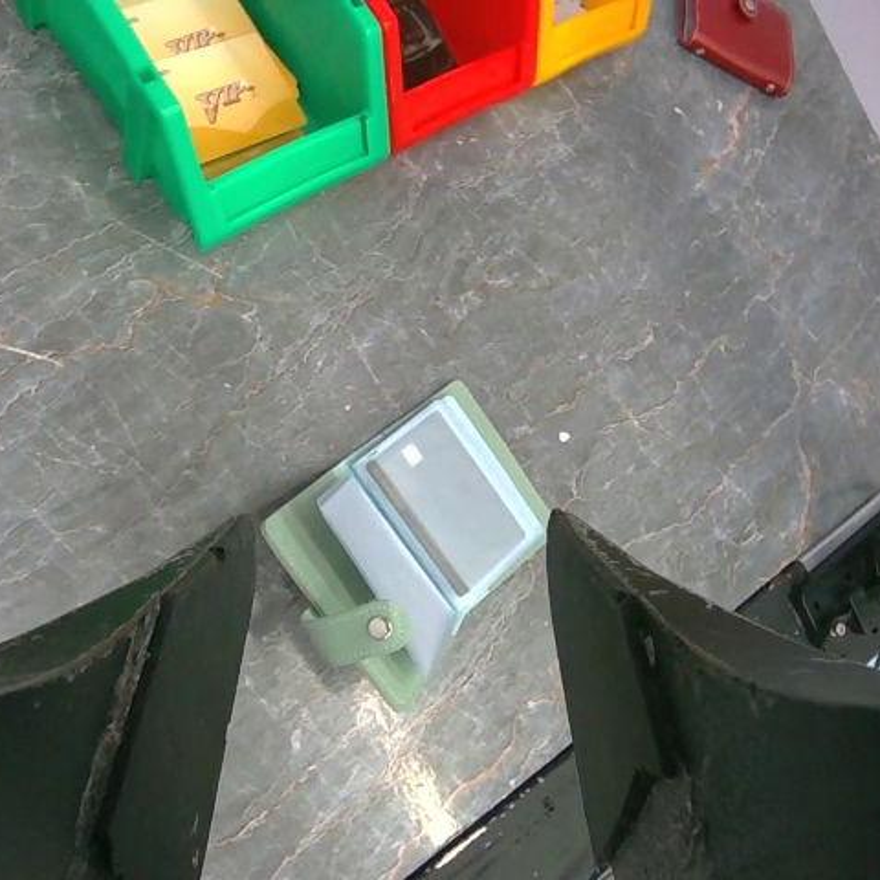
Assuming camera axes x right, y up, z backward, what's the position vector of the grey card with respect to the gripper fingertips, in centimetres? Answer: [2.2, -0.4, -23.1]
